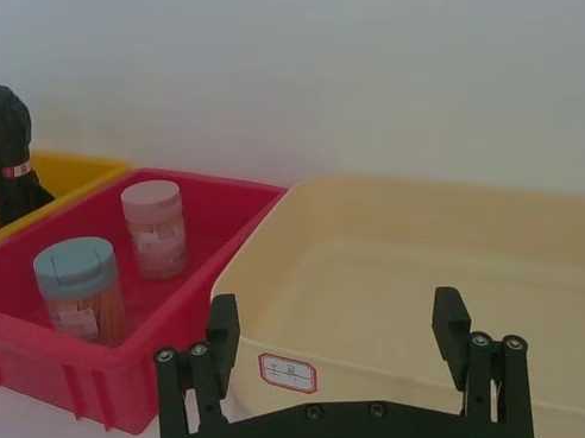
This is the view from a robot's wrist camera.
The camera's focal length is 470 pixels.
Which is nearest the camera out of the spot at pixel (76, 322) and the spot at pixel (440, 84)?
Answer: The spot at pixel (76, 322).
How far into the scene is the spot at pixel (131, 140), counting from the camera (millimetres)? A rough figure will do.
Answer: 533 mm.
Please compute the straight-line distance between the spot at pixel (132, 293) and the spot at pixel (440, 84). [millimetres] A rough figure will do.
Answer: 327 mm.
